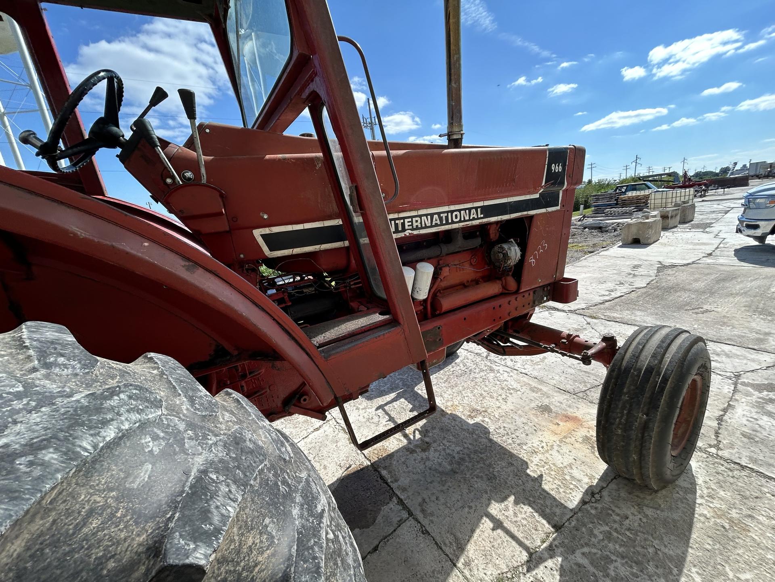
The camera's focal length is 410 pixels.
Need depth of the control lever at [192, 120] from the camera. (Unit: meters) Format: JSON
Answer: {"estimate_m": 1.158}
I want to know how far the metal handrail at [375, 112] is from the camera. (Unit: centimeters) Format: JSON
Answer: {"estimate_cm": 140.1}
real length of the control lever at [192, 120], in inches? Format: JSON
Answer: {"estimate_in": 10.5}
